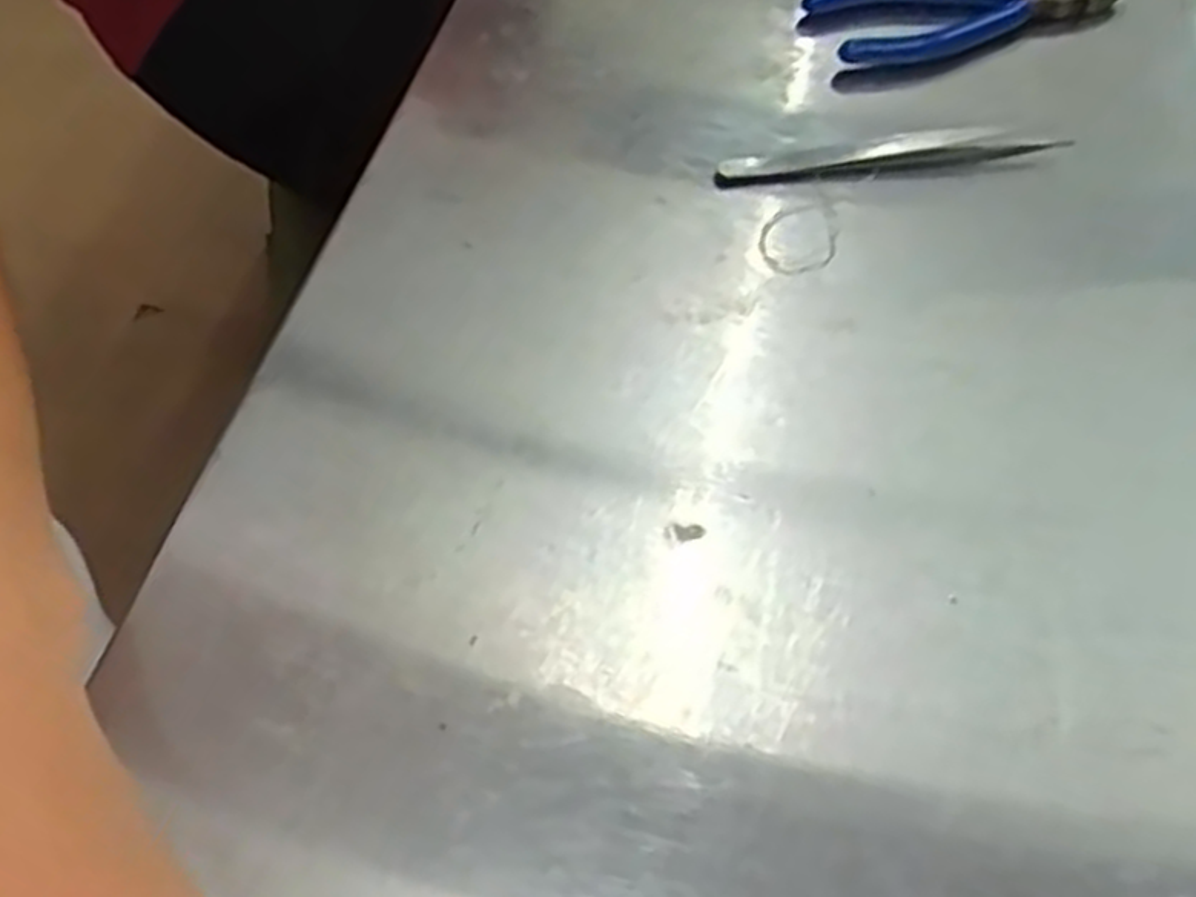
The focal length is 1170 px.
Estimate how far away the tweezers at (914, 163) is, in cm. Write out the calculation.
Edge pixels: (713, 175), (1071, 141)
True size across the line of sight ≈ 13.3 cm
Apparent size = √((1071 − 713)² + (175 − 141)²) = 360 px
Distance = focal length × true size ÷ apparent size = 1170 × 13.3 ÷ 360 = 43.2 cm
